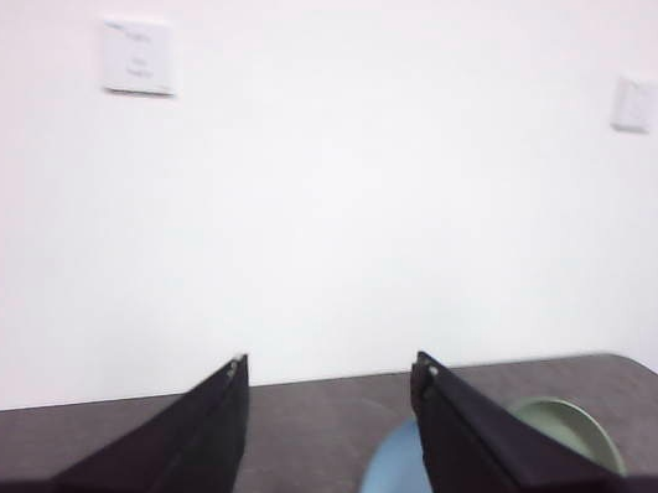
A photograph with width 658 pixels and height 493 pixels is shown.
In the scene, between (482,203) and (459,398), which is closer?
(459,398)

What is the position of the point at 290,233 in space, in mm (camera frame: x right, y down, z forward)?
(-61, -21, 887)

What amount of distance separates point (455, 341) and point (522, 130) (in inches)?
15.73

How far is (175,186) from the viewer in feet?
2.65

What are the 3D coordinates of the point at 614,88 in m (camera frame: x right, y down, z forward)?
(0.491, -0.272, 0.978)

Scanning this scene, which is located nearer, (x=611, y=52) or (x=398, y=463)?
(x=398, y=463)

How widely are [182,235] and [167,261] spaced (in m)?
0.05

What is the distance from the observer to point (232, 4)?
0.75 metres

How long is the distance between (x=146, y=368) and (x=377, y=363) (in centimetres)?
40.1

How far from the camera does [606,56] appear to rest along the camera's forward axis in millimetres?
954

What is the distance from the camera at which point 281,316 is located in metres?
0.93

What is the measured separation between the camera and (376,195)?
0.91m

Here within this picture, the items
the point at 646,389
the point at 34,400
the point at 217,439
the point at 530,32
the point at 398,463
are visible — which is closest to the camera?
the point at 217,439

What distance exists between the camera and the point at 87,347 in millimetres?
845

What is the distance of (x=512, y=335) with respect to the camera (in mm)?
1097

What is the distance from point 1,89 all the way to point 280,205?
38.9 cm

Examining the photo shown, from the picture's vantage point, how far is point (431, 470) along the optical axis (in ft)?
0.38

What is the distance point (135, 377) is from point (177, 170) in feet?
1.10

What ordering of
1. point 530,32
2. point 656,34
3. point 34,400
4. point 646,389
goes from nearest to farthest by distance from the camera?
point 34,400 → point 530,32 → point 656,34 → point 646,389

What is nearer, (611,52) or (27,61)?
(27,61)

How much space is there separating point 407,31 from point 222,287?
0.48 m

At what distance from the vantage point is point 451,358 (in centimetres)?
107.3

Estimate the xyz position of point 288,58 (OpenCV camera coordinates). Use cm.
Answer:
(-5.7, -26.4, 79.9)
